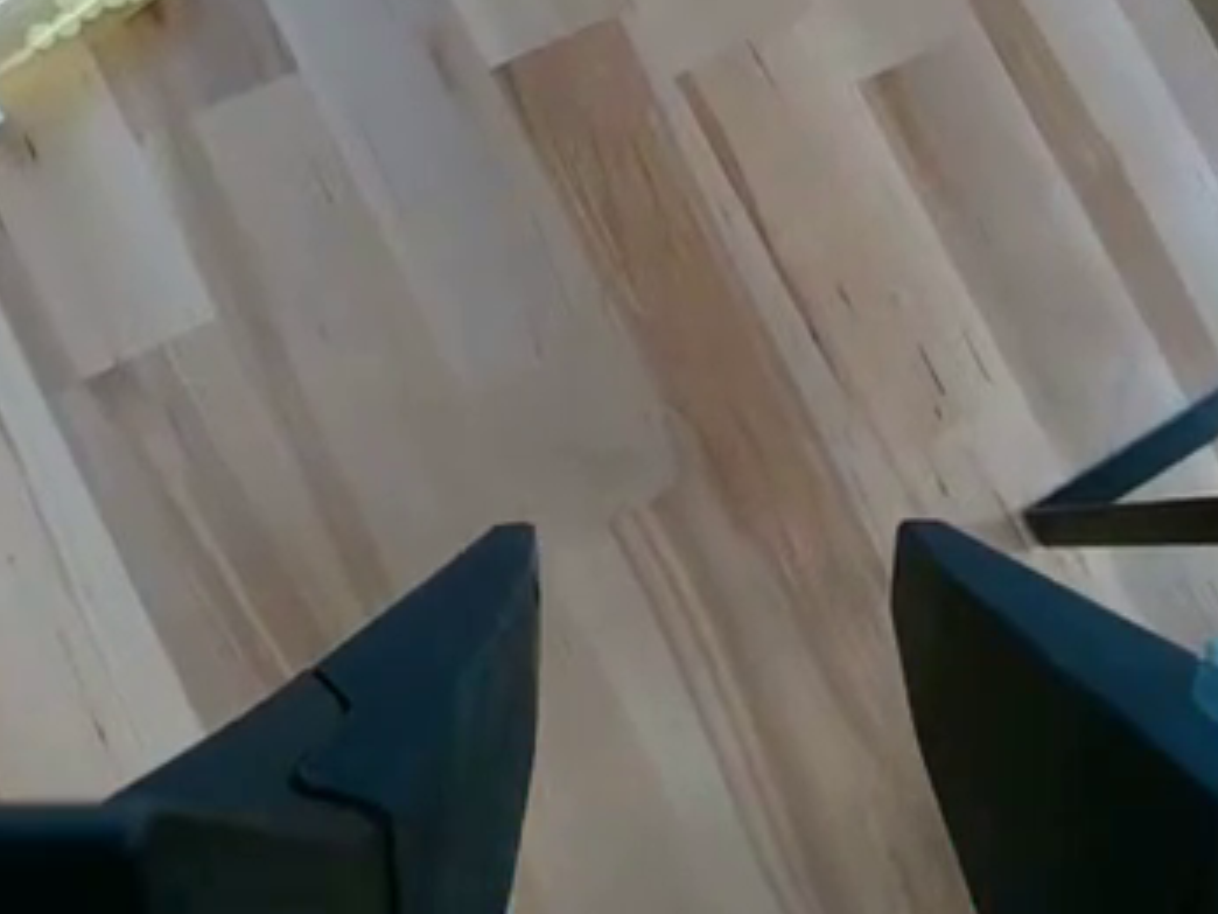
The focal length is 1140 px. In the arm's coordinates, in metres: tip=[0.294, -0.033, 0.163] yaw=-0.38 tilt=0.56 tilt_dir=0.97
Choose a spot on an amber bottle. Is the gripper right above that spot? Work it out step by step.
Amber bottle: pixel (47, 12)
Where the gripper would land: (575, 579)
Error right in the picture ≈ -0.131 m
Error up in the picture ≈ 0.135 m
Picture right, in the arm's axes = (cos(yaw), sin(yaw)) = (cos(-0.38), sin(-0.38)) = (0.929, -0.371)
Picture up, in the arm's axes = (-sin(yaw), cos(yaw)) = (0.371, 0.929)
Move = error right × picture right + error up × picture up = -0.131 × (0.929, -0.371) + 0.135 × (0.371, 0.929) = (-0.072, 0.174) m
New position = tip + move = (0.294, -0.033) + (-0.072, 0.174) = (0.222, 0.141) m
Distance to move = √((-0.072)² + 0.174²) = 0.188 m
Lined up (within 0.02 m)? 0.188 ≥ 0.02, so no
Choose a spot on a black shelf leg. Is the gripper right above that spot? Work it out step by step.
Black shelf leg: pixel (1205, 407)
Where the gripper would land: (575, 579)
Error right in the picture ≈ 0.177 m
Error up in the picture ≈ 0.047 m
Picture right, in the arm's axes = (cos(yaw), sin(yaw)) = (cos(-0.38), sin(-0.38)) = (0.929, -0.371)
Picture up, in the arm's axes = (-sin(yaw), cos(yaw)) = (0.371, 0.929)
Move = error right × picture right + error up × picture up = 0.177 × (0.929, -0.371) + 0.047 × (0.371, 0.929) = (0.182, -0.022) m
New position = tip + move = (0.294, -0.033) + (0.182, -0.022) = (0.476, -0.055) m
Distance to move = √(0.182² + (-0.022)²) = 0.183 m
Lined up (within 0.02 m)? 0.183 ≥ 0.02, so no
